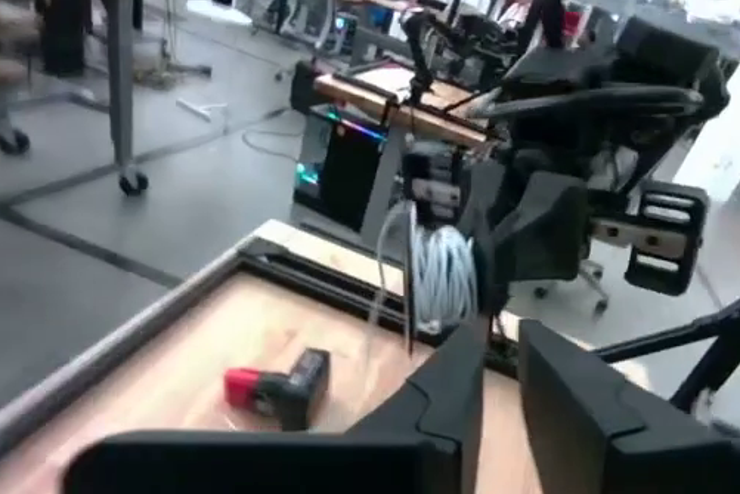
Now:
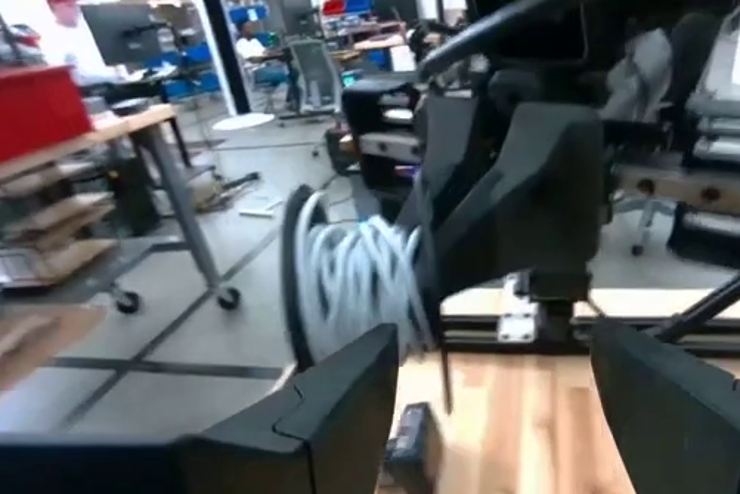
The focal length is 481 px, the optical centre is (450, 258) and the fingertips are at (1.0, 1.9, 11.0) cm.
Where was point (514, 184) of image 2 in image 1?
[528, 221]
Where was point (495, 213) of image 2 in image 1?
[515, 237]
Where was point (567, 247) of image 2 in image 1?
[555, 268]
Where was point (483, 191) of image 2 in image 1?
[509, 223]
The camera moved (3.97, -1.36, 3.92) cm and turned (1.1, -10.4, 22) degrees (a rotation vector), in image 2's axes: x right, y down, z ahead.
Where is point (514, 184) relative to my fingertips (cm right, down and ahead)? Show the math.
In image 1: (528, 221)
Lens distortion: small
With the camera's turn undone = (528, 221) rotated by (-1.1, 10.4, -22) degrees = (600, 184)
Parallax in x = 600 - 514 = 86 px
Pixels from centre = 600 - 450 = 150 px
Depth = (focal length × move right - pixels from centre × move ahead) / parallax = (481 × 3.97 - 150 × 3.92) / 86 = (1909.57 - 588) / 86 = 1321.57 / 86 = 15.4 cm
Right of the camera = (x - centre x) × depth / focal length = (514 - 450) × 15.4 / 481 = 2.0 cm
Down from the camera = (y - centre y) × depth / focal length = (184 - 258) × 15.4 / 481 = -2.4 cm
From the fingertips = (right, down, depth) - fingertips = (2.0, -2.4, 15.4) - (1.0, 1.9, 11.0) = (1.0, -4.3, 4.4) cm
Between the fingers? no
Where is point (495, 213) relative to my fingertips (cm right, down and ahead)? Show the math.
In image 1: (515, 237)
Lens distortion: small
With the camera's turn undone = (515, 237) rotated by (-1.1, 10.4, -22) degrees = (593, 205)
Parallax in x = 593 - 495 = 98 px
Pixels from centre = 593 - 450 = 143 px
Depth = (focal length × move right - pixels from centre × move ahead) / parallax = (481 × 3.97 - 143 × 3.92) / 98 = (1909.57 - 560.56) / 98 = 1349.01 / 98 = 13.8 cm
Right of the camera = (x - centre x) × depth / focal length = (495 - 450) × 13.8 / 481 = 1.3 cm
Down from the camera = (y - centre y) × depth / focal length = (213 - 258) × 13.8 / 481 = -1.3 cm
From the fingertips = (right, down, depth) - fingertips = (1.3, -1.3, 13.8) - (1.0, 1.9, 11.0) = (0.3, -3.2, 2.8) cm
Between the fingers? no
